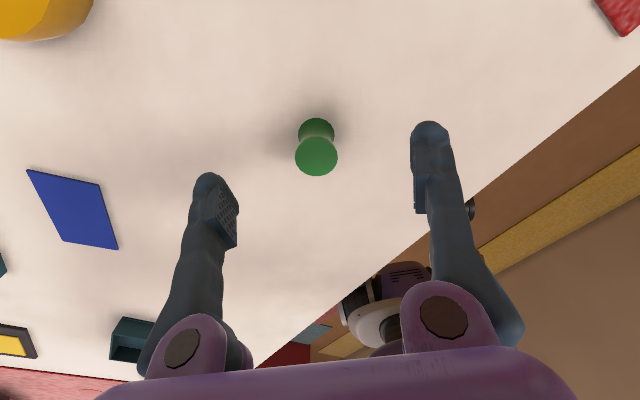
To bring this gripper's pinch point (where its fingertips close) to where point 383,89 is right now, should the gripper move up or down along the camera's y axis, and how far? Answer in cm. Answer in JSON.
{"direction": "up", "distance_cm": 5.7}

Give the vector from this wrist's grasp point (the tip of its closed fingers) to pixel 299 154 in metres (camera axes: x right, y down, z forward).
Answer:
(-0.011, -0.012, 0.019)

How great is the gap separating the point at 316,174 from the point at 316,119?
0.041 meters

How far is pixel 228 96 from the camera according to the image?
6.40 inches

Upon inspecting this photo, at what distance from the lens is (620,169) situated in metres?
1.052

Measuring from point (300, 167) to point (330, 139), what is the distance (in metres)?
0.030

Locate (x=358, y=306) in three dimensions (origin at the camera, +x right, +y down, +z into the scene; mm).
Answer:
(120, 331, 746)

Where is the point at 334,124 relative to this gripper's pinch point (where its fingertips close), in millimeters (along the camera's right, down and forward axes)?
(13, -38, 41)

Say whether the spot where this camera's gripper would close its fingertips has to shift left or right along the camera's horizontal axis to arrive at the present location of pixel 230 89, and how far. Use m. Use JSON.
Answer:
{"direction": "left", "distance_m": 0.057}

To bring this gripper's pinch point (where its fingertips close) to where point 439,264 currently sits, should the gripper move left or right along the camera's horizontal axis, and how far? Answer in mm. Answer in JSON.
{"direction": "right", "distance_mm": 35}

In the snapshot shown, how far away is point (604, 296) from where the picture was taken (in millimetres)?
1116

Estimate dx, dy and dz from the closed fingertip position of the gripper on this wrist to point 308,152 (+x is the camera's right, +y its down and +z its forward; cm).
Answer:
(-0.5, -1.3, 1.8)

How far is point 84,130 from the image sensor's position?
0.177 metres

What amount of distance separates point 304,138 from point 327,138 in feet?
0.060

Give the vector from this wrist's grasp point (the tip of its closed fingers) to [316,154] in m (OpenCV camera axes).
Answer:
(0.000, -0.012, 0.019)

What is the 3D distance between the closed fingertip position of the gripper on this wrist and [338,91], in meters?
0.064

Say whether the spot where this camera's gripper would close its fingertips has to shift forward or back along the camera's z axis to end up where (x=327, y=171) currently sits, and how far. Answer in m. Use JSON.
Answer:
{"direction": "forward", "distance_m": 0.027}

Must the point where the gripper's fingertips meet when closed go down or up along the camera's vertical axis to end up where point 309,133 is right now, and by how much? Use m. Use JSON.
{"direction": "up", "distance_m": 0.028}

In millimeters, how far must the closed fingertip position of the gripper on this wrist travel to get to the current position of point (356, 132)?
64

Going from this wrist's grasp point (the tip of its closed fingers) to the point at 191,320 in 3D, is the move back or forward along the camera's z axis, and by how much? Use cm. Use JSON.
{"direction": "back", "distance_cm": 6.8}
